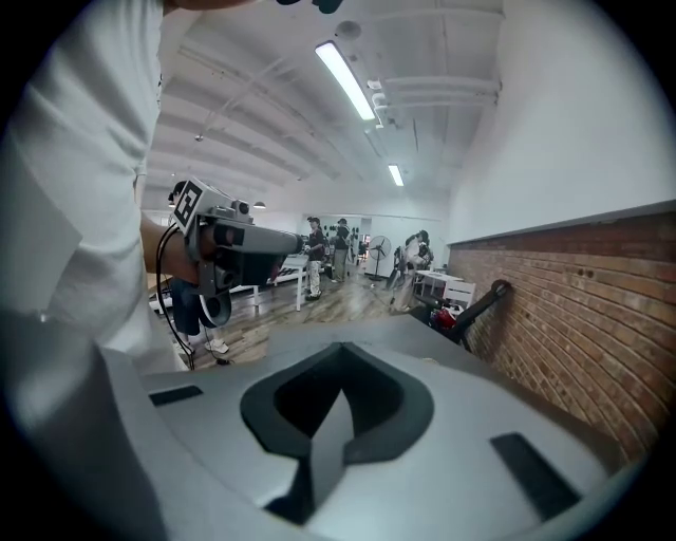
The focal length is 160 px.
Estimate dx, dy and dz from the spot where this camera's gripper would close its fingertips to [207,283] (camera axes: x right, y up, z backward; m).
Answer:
(-0.167, 0.031, -0.064)

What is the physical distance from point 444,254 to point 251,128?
18.657 feet

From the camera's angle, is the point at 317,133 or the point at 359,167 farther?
the point at 359,167

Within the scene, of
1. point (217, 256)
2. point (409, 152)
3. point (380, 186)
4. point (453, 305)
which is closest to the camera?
point (217, 256)

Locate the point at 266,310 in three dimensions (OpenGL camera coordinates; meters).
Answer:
(-1.171, -0.681, -2.306)

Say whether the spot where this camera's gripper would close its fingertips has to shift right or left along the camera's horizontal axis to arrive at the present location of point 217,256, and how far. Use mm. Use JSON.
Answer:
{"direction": "left", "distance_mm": 158}

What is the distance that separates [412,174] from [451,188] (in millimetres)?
1173

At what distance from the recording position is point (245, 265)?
0.196 metres

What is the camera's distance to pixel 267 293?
3005 millimetres

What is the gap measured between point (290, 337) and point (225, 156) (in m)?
5.628

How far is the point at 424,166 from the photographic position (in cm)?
305.0

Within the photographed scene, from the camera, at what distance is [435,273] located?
2871 mm

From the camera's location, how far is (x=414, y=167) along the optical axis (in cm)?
317.8

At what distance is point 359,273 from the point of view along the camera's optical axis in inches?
218.22

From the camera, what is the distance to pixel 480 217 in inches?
63.34

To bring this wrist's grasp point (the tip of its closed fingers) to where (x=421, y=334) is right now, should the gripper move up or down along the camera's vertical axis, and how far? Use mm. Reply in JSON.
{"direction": "down", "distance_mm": 289}

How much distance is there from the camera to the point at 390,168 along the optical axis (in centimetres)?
303.6

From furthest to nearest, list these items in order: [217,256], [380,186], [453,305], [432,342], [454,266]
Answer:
[380,186] > [454,266] > [453,305] > [432,342] > [217,256]

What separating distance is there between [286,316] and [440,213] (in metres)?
4.719

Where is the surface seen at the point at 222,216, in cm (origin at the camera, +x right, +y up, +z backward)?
(-15.0, 6.4, -16.9)

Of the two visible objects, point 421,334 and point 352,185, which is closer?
point 421,334

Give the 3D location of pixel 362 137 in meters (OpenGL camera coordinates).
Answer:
(0.439, 2.689, -2.786)

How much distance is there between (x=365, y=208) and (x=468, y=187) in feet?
11.156

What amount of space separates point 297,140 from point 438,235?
4.597 metres

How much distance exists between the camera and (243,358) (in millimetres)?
1271

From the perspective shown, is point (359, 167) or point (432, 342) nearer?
point (432, 342)

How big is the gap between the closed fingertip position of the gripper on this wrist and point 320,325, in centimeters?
67.7
